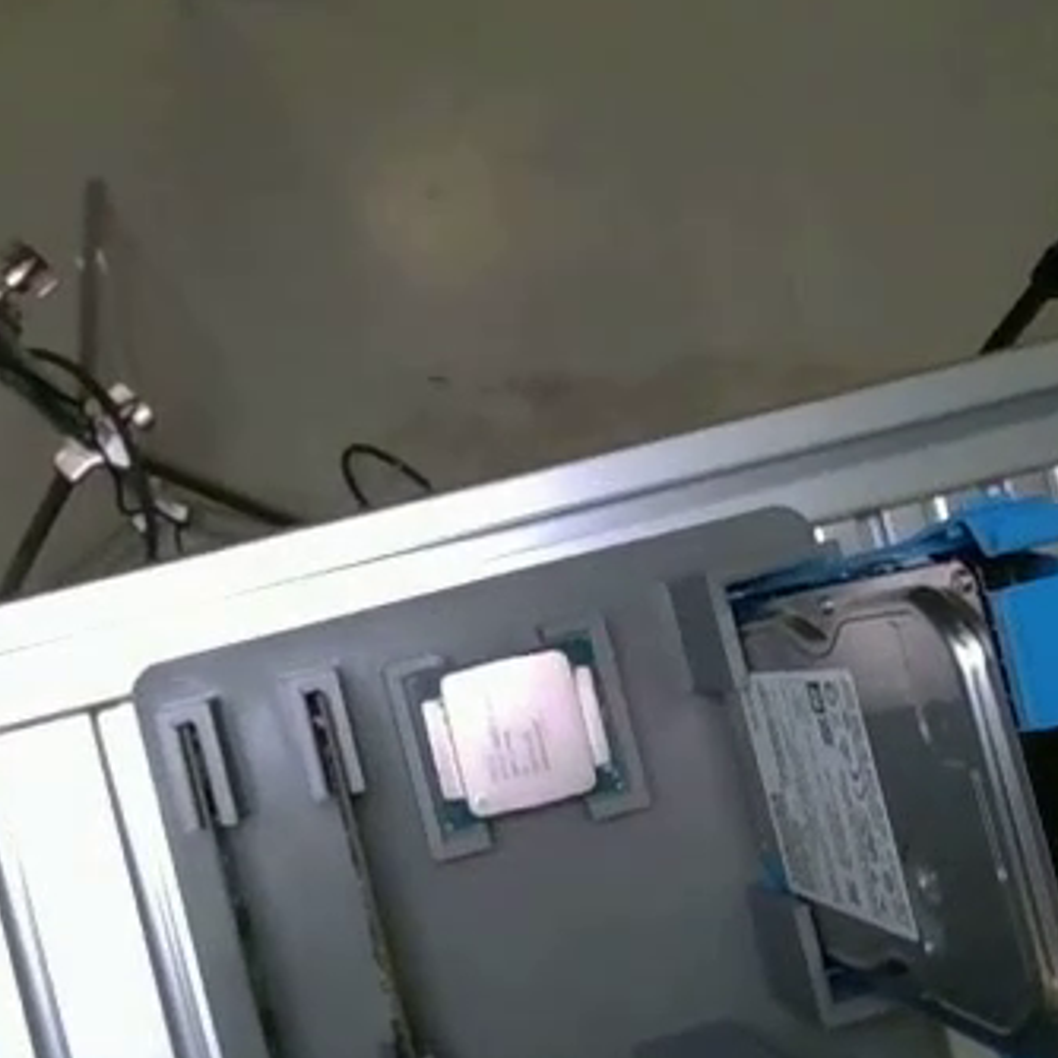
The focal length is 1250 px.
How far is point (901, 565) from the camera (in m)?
0.249
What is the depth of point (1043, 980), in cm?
22.6
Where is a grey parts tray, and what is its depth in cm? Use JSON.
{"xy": [372, 923], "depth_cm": 35.4}
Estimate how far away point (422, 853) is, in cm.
36.2
